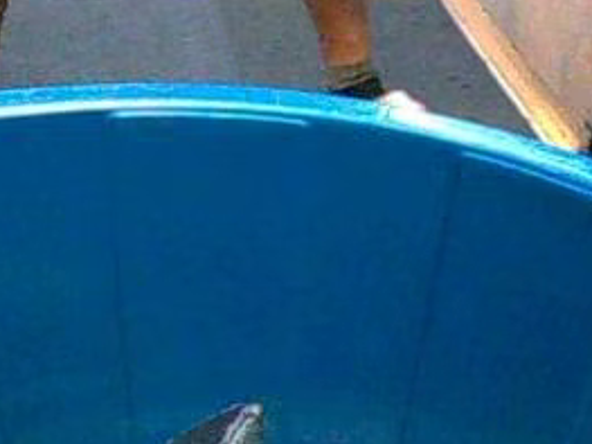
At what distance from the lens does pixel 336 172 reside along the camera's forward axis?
23.4 centimetres

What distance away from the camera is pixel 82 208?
23.2 centimetres

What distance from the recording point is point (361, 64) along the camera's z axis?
125.4 cm

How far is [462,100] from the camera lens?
4.714 feet

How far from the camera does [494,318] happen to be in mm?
240

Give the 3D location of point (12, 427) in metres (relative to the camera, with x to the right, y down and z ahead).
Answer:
(-0.077, 0.056, 0.251)

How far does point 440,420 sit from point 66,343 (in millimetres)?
107

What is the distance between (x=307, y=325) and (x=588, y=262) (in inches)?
3.11

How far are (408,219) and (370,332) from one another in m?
0.037

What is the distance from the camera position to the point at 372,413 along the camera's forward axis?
0.267 m

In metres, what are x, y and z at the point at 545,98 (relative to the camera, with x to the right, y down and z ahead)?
(0.363, -0.178, 1.334)

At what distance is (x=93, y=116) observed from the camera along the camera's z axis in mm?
224

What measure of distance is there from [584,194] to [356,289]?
0.218ft

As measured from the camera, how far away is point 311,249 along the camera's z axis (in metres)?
0.244

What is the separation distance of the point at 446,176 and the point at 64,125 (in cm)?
9.2

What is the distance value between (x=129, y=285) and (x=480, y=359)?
0.096 m

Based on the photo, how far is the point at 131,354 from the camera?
0.253 m

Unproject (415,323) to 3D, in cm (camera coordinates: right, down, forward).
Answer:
(3.3, 2.8, 24.9)
